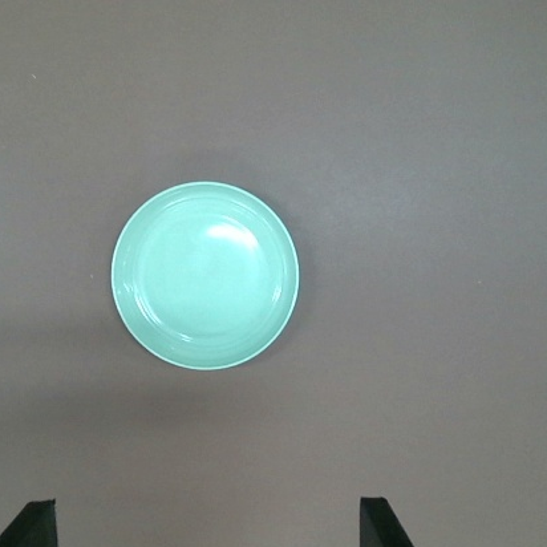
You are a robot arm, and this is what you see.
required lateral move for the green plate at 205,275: left
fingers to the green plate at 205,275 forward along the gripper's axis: 0.408 meters
